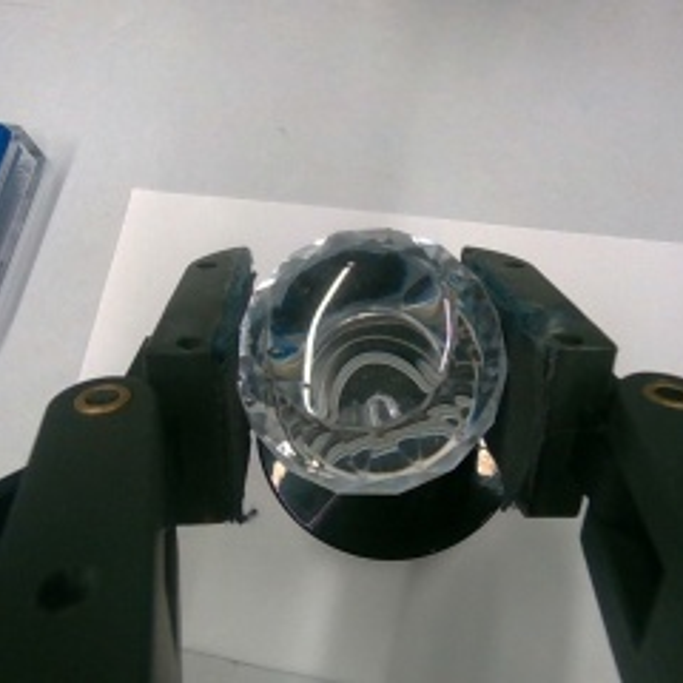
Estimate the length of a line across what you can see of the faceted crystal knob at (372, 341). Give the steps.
Real span ≈ 4.2 cm
Edges: (372, 231), (372, 490)
Span in the image = 490 - 231 = 259 px
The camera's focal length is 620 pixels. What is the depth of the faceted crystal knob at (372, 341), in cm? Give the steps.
Depth = focal length × real span / span in the image = 620 × 4.2 / 259 = 10.1 cm
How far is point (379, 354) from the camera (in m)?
0.10
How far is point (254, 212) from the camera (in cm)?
15.6
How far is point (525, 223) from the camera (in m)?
0.15
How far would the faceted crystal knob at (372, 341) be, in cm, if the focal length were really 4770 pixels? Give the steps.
Depth = focal length × real span / span in the image = 4770 × 4.2 / 259 = 77.4 cm
